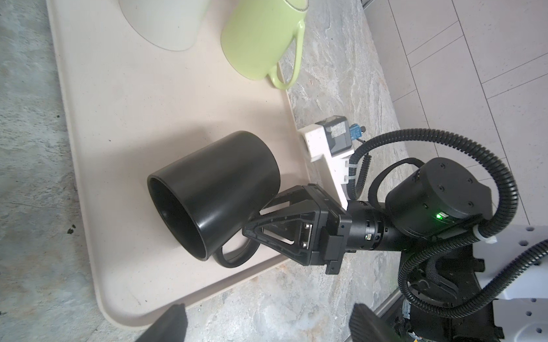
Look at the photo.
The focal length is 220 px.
> How far is the beige rounded plastic tray at (117, 132) from where the picture was taken in cm?
I'd estimate 21.1 centimetres.
> How far is the point at (318, 145) from where the picture was taken in cm?
I'd estimate 22.2 centimetres.
> How far is the glossy black ceramic mug at (216, 180) from where the picture was taken in cm?
I'd estimate 17.6 centimetres.
> How far is the point at (84, 218) from where the picture was taken in cm?
I'd estimate 17.0 centimetres.
> How far is the point at (207, 163) from where the picture was taken in cm?
I'd estimate 18.1 centimetres.
> How far is the point at (472, 275) from where the picture was taken in cm?
I'd estimate 21.8 centimetres.
> what depth is the point at (16, 299) at
I need it in cm.
The depth is 14.4 centimetres.
